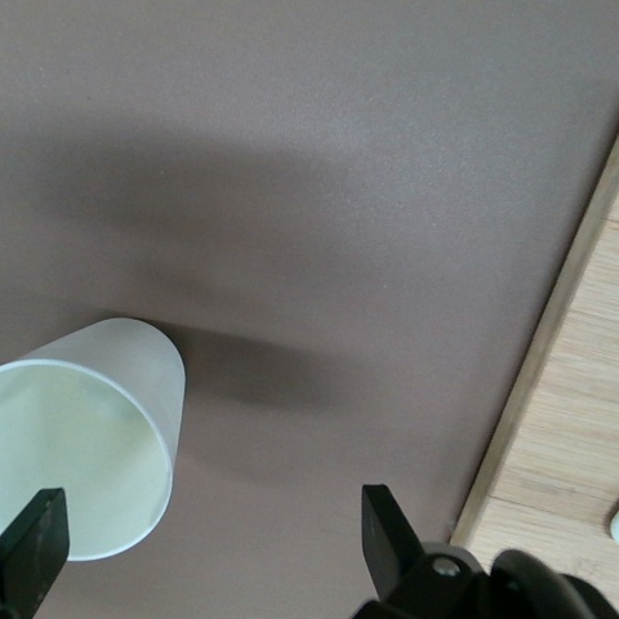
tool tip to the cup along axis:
7.9 cm
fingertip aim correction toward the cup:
5.6 cm left, 0.1 cm up
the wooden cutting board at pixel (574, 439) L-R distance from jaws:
15.6 cm right
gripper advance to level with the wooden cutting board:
5.2 cm
